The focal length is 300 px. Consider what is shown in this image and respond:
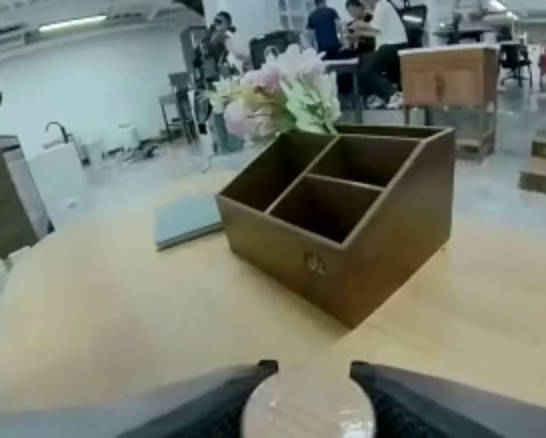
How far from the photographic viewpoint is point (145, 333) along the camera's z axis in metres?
0.257

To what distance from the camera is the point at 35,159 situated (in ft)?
7.941

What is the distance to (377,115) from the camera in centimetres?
260.9

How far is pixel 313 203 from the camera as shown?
27.3 cm

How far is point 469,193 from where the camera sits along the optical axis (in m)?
1.381

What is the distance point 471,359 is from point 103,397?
0.261m

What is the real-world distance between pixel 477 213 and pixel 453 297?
1259 mm

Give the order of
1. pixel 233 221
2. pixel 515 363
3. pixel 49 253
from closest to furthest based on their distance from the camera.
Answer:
pixel 515 363, pixel 233 221, pixel 49 253

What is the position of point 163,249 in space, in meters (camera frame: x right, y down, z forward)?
(-0.151, 0.041, 0.407)

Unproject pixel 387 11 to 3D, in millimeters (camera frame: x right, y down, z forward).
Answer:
(981, -1886, 2259)

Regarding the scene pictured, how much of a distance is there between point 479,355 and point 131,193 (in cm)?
328.2

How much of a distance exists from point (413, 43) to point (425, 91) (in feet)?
3.252

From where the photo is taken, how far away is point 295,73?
12.91 inches

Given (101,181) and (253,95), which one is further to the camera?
(101,181)

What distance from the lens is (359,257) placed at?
19.3 centimetres

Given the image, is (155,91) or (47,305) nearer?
(47,305)

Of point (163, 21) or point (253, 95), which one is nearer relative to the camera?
point (253, 95)

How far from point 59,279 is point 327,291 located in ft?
1.282

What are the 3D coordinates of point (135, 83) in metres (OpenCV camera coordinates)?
(-2.916, -2.789, 5.779)

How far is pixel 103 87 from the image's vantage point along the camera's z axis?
216.87 inches

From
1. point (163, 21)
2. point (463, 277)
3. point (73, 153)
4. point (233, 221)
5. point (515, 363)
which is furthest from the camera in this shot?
point (163, 21)

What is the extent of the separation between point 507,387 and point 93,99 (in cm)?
700.0

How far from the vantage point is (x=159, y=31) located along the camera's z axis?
222.09 inches
